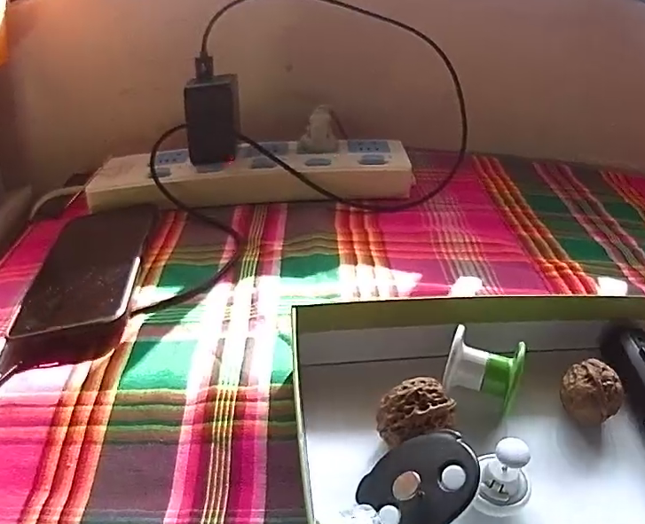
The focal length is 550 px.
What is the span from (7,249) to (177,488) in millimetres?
298

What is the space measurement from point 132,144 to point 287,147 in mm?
170

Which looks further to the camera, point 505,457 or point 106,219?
point 106,219

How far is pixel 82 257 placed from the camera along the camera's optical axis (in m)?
0.337

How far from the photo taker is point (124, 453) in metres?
0.213

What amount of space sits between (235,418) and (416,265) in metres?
0.155

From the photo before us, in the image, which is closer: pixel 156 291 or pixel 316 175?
pixel 156 291

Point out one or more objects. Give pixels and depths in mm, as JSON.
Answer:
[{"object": "black oval disc", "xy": [418, 488], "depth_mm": 169}, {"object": "power strip", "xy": [252, 173], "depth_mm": 410}, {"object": "green-and-white spool", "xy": [487, 363], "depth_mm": 214}, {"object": "phone", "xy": [88, 279], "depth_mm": 310}, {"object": "white knob", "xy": [507, 474], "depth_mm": 172}]

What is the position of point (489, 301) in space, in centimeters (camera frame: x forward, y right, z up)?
(23.9, 7.5, -1.6)

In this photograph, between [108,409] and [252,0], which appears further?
[252,0]

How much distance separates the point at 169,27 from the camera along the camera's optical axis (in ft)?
1.529

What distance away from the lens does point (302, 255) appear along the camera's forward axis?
0.342 metres

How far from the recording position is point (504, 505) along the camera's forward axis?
168 millimetres

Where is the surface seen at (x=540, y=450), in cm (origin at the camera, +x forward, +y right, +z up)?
(20.4, 9.0, -7.6)

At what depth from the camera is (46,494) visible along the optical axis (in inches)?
7.68

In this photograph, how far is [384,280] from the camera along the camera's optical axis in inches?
12.23

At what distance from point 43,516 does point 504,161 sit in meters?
0.480

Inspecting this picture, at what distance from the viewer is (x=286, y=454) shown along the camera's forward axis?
0.210 metres
